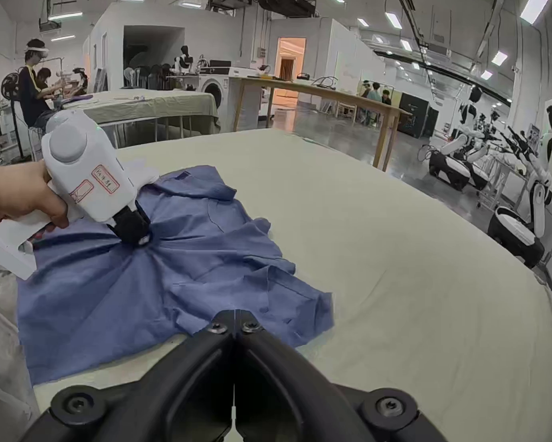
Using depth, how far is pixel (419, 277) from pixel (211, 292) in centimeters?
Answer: about 38.6 cm
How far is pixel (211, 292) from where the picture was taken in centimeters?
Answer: about 27.1 cm
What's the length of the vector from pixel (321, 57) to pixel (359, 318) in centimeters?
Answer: about 736.4 cm
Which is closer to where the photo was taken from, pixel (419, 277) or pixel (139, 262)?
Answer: pixel (139, 262)
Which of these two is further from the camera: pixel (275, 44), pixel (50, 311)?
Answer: pixel (275, 44)
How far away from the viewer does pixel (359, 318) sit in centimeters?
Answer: about 29.4 cm
